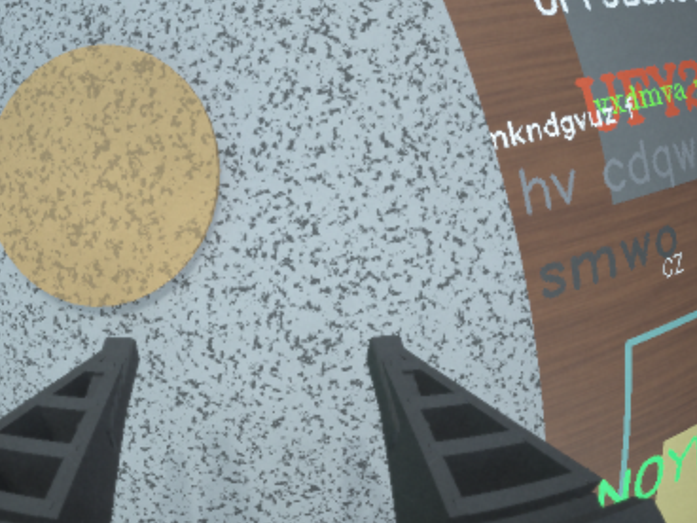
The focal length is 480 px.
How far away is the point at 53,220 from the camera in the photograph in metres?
0.139

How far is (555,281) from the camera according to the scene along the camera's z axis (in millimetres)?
157

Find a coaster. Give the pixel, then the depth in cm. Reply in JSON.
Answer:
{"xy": [103, 175], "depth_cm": 13.8}

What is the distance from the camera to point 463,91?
0.145m

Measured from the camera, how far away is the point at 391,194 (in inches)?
5.83

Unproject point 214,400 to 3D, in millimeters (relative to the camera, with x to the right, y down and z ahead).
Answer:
(-43, 48, 154)

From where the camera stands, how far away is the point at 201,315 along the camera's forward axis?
15.0 centimetres

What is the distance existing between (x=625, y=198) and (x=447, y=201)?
0.232ft

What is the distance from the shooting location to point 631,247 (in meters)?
0.158

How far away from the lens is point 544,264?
0.156 metres

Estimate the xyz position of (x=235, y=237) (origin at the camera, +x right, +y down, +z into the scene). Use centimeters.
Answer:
(-3.5, -0.7, 14.7)

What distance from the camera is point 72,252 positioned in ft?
0.462
